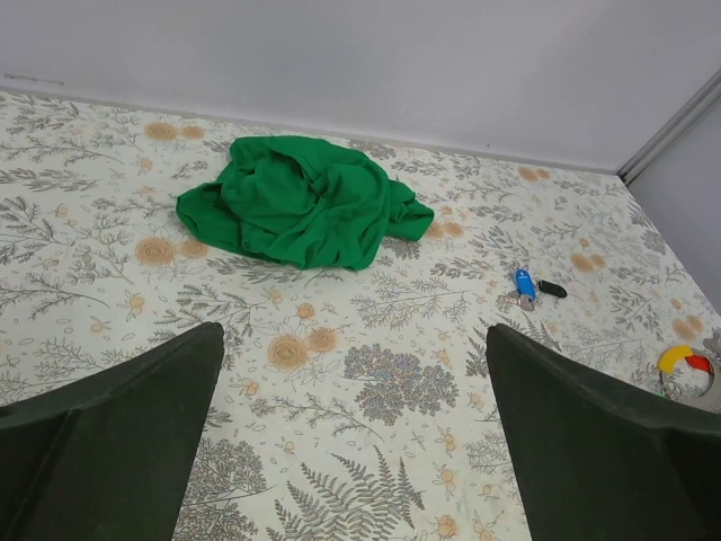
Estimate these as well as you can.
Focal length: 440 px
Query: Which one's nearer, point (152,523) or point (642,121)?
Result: point (152,523)
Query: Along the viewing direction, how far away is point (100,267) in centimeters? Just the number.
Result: 43.7
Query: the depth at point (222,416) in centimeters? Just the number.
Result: 39.0
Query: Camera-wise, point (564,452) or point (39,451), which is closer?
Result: point (39,451)
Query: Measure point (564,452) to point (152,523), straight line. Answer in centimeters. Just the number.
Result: 9.5
